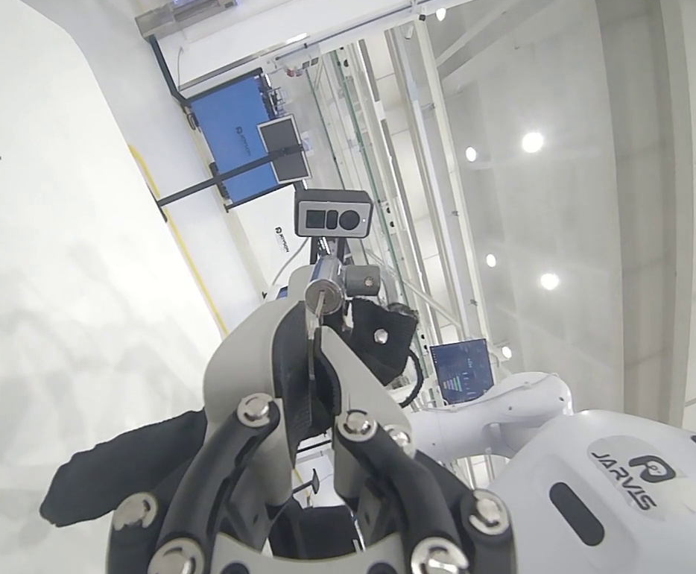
| the cylinder @ (327, 288) z-depth (cm) | 17 |
| the surface at (203, 525) / the cylinder @ (327, 288) distance (cm) | 12 |
| depth at the surface at (294, 29) (cm) | 402 |
| depth reading for the surface at (71, 308) (cm) | 32 |
| measured depth of the surface at (489, 85) (cm) | 514 |
| estimated depth of the surface at (478, 414) (cm) | 56 |
